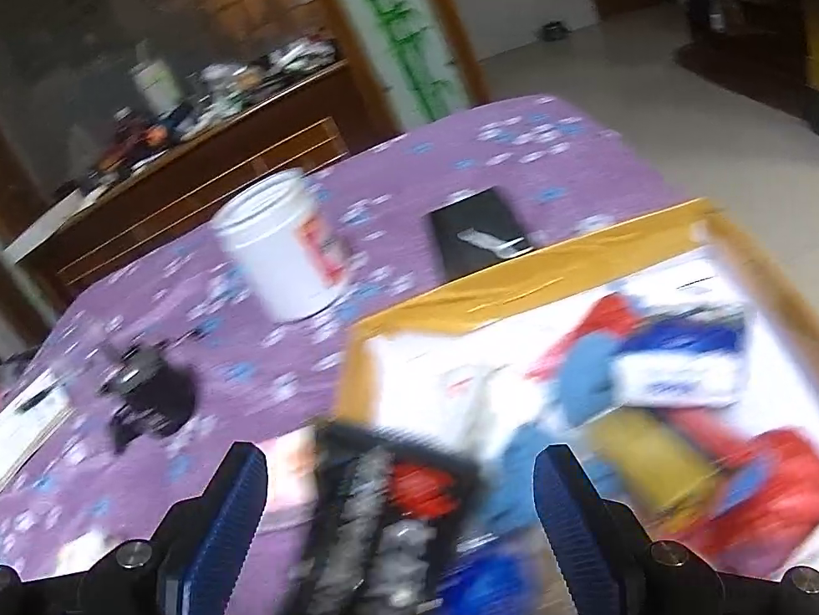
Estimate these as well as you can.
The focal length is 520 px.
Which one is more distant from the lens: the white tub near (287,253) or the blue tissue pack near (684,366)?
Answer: the white tub
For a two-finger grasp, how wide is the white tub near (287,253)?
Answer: approx. 8.6 cm
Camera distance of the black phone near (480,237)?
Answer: approx. 40.9 cm
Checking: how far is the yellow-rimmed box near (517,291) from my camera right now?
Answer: approx. 30.2 cm
